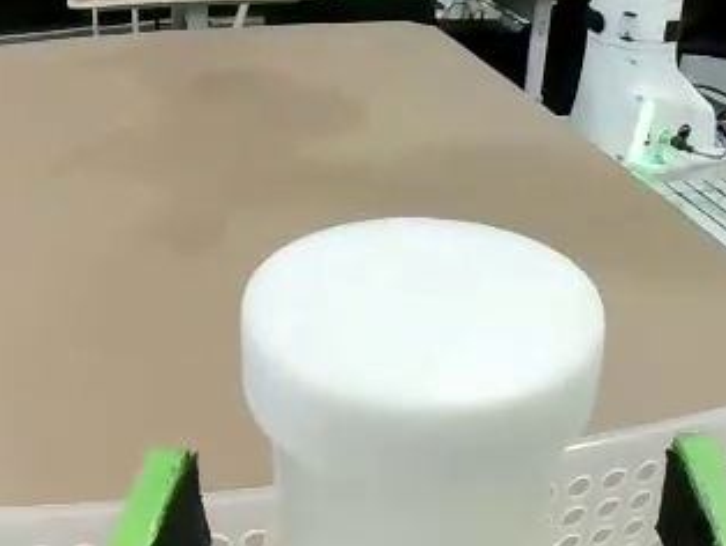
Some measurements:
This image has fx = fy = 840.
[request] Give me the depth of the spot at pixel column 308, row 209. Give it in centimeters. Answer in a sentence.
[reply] Along the camera's viewing axis, the spot at pixel column 308, row 209 is 54.6 centimeters out.
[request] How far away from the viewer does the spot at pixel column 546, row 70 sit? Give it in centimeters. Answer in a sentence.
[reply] The spot at pixel column 546, row 70 lies at roughly 244.9 centimeters from the camera.
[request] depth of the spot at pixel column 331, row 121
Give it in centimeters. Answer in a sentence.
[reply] Along the camera's viewing axis, the spot at pixel column 331, row 121 is 69.9 centimeters out.
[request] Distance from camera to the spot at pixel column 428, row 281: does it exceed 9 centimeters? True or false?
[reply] true
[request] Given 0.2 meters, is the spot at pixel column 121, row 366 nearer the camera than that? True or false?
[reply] false
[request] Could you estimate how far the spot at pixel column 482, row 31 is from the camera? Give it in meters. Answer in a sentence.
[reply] In this image, the depth of the spot at pixel column 482, row 31 is roughly 2.510 meters.
